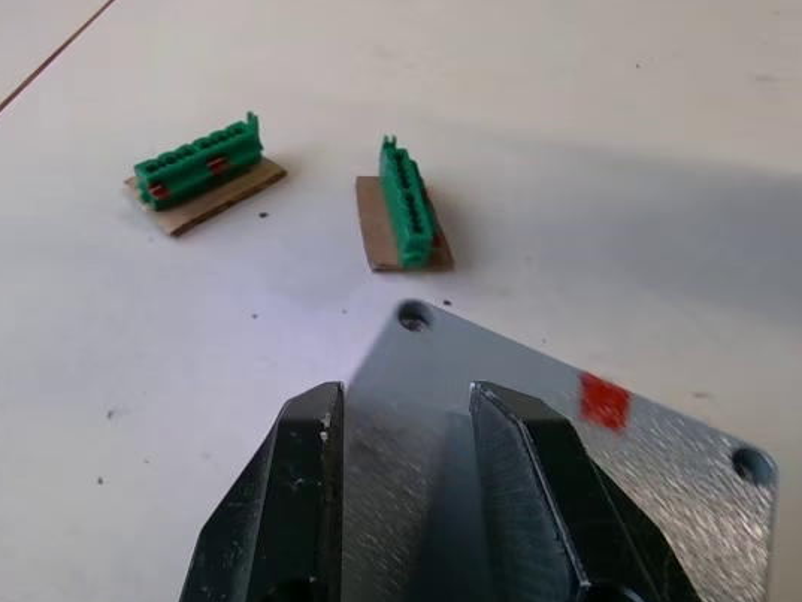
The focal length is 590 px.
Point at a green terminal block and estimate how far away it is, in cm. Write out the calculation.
Location: (185, 172)
Edge pixels: (191, 142), (212, 187)
Apparent span = √((212 - 191)² + (187 - 142)²) = 50 px
Real span ≈ 1.5 cm
Distance from the camera = focal length · real span / apparent span = 590 · 1.5 / 50 = 17.7 cm
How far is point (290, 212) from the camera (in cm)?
19.7
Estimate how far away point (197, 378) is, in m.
0.157
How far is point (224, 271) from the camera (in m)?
0.180
